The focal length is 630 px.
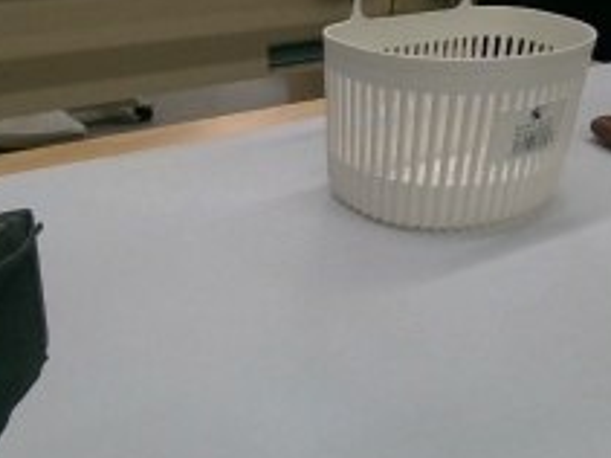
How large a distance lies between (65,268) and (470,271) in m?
0.211

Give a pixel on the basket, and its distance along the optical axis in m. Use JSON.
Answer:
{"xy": [458, 120], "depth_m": 0.322}

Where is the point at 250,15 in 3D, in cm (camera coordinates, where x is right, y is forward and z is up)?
(-14.0, 155.3, 53.8)

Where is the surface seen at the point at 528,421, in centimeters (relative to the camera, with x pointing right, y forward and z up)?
(8.2, 24.1, -7.1)

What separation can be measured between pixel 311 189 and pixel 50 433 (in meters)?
0.228

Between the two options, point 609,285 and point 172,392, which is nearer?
point 172,392

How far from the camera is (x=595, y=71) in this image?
0.653 meters

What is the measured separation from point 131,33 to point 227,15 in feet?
0.798

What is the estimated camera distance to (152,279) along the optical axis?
31.7cm

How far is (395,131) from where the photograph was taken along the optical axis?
33.2 cm

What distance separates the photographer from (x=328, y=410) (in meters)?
0.244

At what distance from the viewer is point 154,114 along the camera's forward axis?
2.268 m

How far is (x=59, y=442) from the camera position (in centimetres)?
22.6

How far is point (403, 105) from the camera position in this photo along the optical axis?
0.322 metres

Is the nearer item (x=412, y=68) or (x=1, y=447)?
(x=1, y=447)

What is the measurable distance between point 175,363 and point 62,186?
0.198 meters

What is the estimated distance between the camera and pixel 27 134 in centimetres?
186.4

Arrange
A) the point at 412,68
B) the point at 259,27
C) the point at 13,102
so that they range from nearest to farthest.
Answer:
the point at 412,68
the point at 13,102
the point at 259,27
